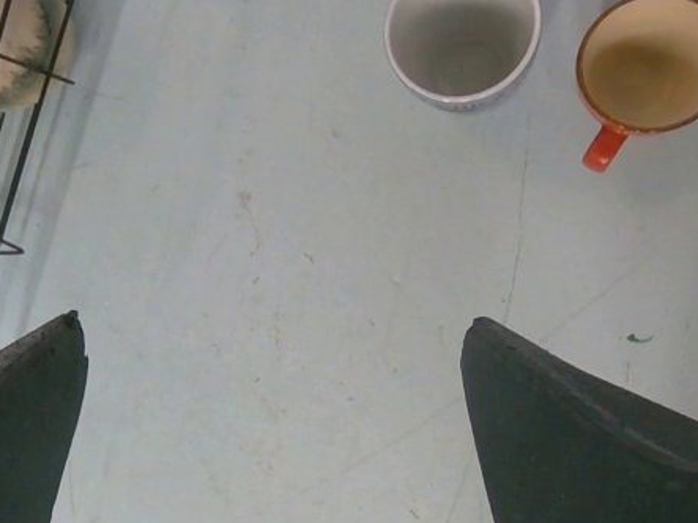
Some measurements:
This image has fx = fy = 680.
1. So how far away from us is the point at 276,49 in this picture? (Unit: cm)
Around 41.9 cm.
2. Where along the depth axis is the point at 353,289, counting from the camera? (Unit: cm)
The point at 353,289 sits about 41.2 cm away.
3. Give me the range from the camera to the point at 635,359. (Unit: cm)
That's 37.9 cm.
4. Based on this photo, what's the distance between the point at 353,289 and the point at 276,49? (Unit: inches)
Estimated: 6.1 in.
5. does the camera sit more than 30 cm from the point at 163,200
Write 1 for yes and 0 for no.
1
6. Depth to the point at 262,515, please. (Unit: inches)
About 16.9 in from the camera.
